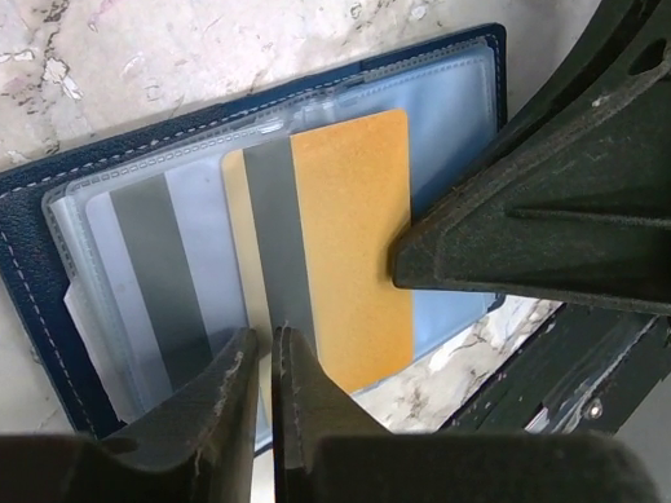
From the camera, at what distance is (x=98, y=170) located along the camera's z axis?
0.375 ft

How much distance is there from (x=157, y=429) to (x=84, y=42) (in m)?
0.081

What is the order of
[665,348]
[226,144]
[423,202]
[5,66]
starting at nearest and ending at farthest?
[5,66]
[226,144]
[423,202]
[665,348]

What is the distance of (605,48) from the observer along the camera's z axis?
15.1 cm

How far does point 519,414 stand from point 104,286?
0.213m

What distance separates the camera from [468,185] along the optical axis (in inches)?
6.16

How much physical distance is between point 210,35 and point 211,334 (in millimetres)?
71

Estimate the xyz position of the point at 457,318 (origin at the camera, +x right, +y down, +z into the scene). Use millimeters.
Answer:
(42, 24, 200)

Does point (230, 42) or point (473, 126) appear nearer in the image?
point (230, 42)

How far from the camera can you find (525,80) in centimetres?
20.2

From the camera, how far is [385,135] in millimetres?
156

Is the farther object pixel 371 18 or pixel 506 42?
pixel 506 42

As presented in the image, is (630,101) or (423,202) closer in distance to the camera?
(630,101)

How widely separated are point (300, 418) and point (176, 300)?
5.8cm

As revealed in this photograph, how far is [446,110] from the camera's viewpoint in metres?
0.170

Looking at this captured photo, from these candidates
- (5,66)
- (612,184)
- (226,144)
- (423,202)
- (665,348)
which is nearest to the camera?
(5,66)

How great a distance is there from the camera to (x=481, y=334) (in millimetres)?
229

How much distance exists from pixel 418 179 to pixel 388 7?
0.159ft

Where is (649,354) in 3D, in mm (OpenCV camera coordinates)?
(181, 60, 333)

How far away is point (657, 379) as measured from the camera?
35.3 centimetres

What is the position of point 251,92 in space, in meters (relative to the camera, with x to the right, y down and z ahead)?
(-0.021, -0.039, 0.138)

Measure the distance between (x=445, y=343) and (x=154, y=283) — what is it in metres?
0.127

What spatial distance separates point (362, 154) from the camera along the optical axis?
153 millimetres
